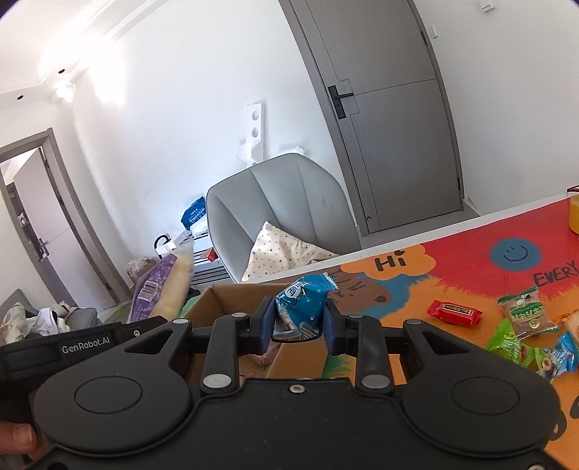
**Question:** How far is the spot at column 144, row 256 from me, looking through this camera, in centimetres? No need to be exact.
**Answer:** Roughly 232cm.

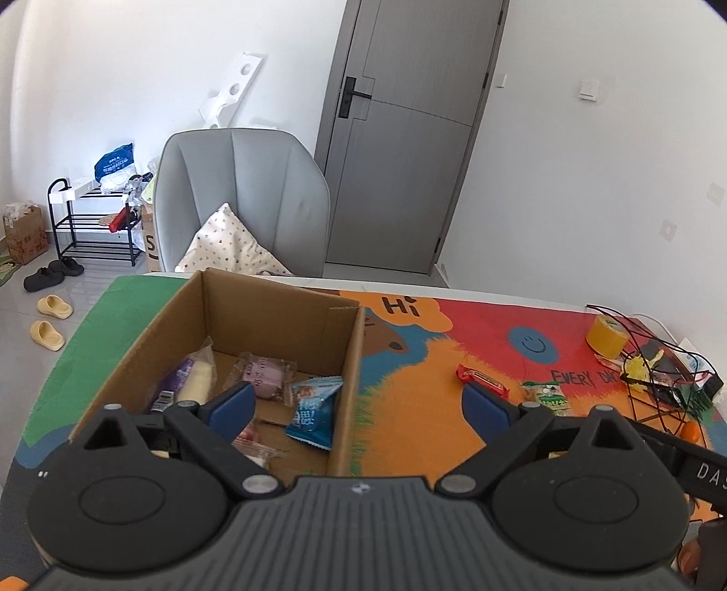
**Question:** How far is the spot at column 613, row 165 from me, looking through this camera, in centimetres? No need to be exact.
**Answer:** Roughly 78cm.

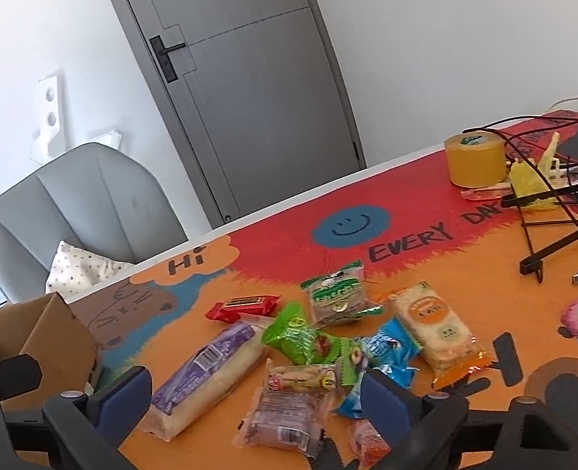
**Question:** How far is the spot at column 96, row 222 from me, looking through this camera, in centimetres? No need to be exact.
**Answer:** Roughly 90cm.

